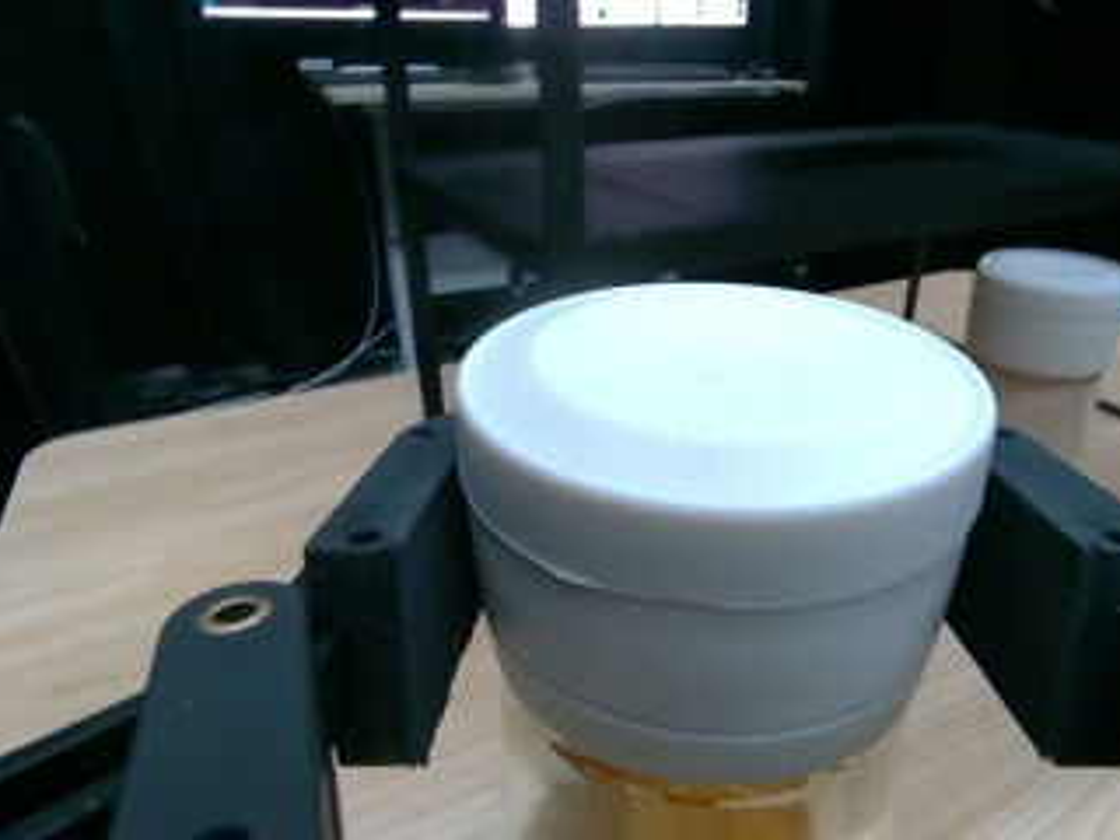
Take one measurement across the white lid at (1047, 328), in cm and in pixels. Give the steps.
Actual size ≈ 5.4 cm
Endpoints: (1040, 376), (1061, 248)
Apparent size = √((1061 − 1040)² + (376 − 248)²) = 130 px
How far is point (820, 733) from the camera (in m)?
0.070
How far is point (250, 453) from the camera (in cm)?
43.4
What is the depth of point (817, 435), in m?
0.067
